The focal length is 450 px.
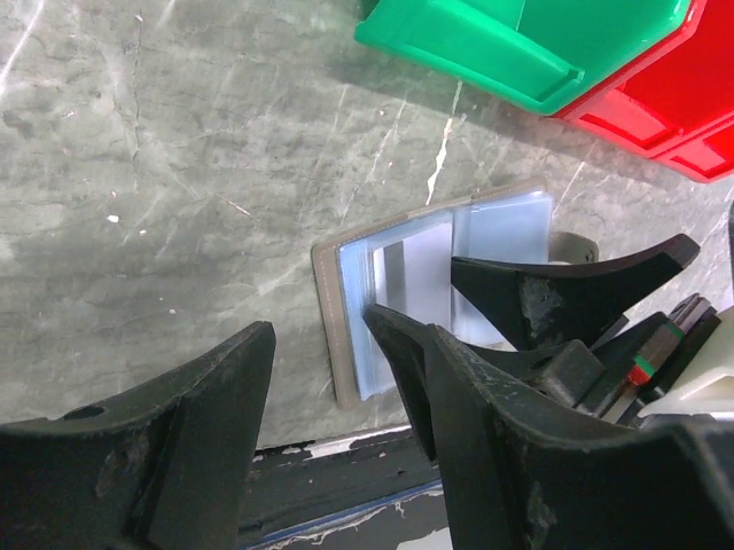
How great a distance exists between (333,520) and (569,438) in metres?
0.267

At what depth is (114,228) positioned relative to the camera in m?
0.164

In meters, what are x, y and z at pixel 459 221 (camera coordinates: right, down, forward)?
(0.052, -0.032, 0.253)

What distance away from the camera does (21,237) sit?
0.488 ft

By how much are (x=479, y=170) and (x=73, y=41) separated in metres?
0.198

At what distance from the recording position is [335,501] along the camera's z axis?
28.9 centimetres

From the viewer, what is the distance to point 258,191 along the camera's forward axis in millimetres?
190

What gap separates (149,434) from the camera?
0.240 ft

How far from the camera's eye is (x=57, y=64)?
13.9cm

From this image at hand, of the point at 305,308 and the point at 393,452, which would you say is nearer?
the point at 305,308

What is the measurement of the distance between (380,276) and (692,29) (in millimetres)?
171

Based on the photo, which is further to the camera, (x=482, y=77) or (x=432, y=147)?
(x=432, y=147)

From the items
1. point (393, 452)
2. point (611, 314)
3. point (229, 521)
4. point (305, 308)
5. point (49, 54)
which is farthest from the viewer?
point (393, 452)

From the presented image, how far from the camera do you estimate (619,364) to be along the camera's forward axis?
0.134 m

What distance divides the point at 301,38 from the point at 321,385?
0.171m

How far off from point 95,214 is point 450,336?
0.131m

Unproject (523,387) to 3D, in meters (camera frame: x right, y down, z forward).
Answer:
(0.033, 0.023, 0.095)

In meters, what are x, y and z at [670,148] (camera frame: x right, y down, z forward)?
(0.199, -0.085, 0.290)

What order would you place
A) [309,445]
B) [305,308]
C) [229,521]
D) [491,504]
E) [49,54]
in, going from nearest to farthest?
1. [491,504]
2. [229,521]
3. [49,54]
4. [305,308]
5. [309,445]

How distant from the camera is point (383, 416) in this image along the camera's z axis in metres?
0.289

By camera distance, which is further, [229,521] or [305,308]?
[305,308]

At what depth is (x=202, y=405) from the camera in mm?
95

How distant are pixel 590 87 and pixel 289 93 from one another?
0.459ft
